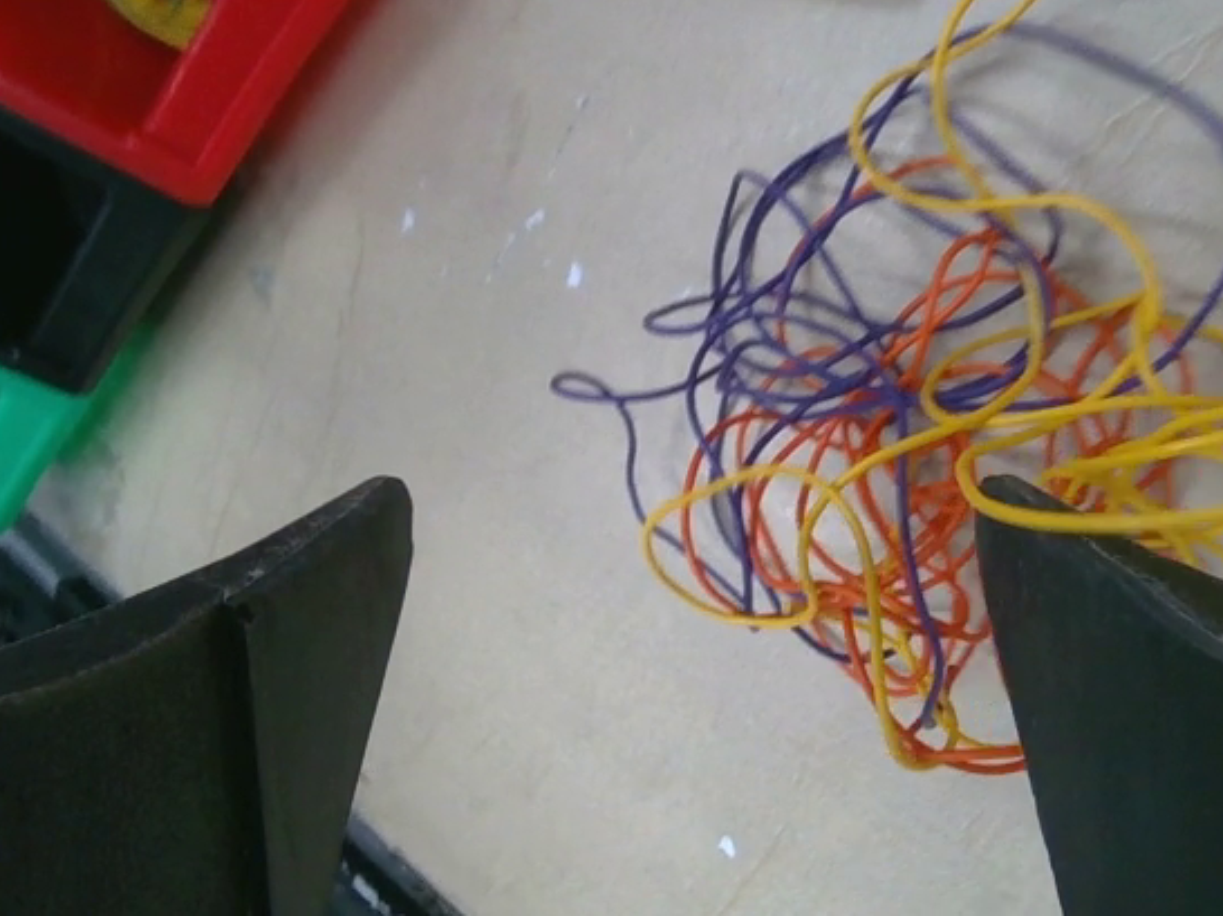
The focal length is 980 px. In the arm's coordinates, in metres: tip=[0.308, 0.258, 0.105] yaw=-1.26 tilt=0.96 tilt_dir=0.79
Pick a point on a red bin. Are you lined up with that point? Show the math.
Red bin: at (157, 108)
Spot straight below the gripper: (895, 438)
Offset right in the picture ≈ -0.224 m
Offset up in the picture ≈ 0.091 m
Picture right, in the arm's axes = (cos(yaw), sin(yaw)) = (cos(-1.26), sin(-1.26)) = (0.306, -0.952)
Picture up, in the arm's axes = (-sin(yaw), cos(yaw)) = (0.952, 0.306)
Move = offset right × picture right + offset up × picture up = -0.224 × (0.306, -0.952) + 0.091 × (0.952, 0.306) = (0.018, 0.241) m
Target = tip + move = (0.308, 0.258) + (0.018, 0.241) = (0.326, 0.499) m
Length of the move = √(0.018² + 0.241²) = 0.242 m
Lined up (within 0.02 m)? 0.242 ≥ 0.02, so no
